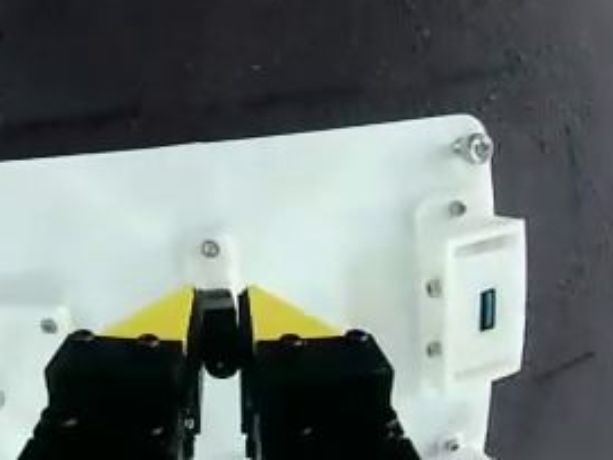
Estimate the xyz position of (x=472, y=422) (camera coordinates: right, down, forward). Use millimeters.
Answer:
(63, 75, 163)

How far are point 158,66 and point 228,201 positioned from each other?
4.6 cm

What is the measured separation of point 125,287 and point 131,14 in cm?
8.2

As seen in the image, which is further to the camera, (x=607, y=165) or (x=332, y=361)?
(x=607, y=165)

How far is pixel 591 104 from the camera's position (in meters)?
0.167

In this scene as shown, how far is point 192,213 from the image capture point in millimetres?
132

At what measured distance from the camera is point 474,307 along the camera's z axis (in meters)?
0.131

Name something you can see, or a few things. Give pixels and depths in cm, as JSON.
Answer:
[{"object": "USB connector", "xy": [217, 346], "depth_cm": 10.1}, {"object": "socket block", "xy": [483, 301], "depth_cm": 13.2}]

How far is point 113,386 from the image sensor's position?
0.227ft

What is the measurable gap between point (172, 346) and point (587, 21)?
19.3 cm

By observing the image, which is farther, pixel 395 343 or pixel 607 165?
pixel 607 165

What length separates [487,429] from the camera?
0.582 feet

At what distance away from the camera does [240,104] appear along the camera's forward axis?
5.42 inches

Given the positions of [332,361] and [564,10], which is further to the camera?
[564,10]

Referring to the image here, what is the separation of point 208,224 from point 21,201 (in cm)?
5.6

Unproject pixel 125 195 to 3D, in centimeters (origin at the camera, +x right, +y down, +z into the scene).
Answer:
(-5.1, -0.9, 12.7)

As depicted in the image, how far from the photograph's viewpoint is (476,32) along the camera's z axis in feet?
0.495

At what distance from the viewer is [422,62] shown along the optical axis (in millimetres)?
148
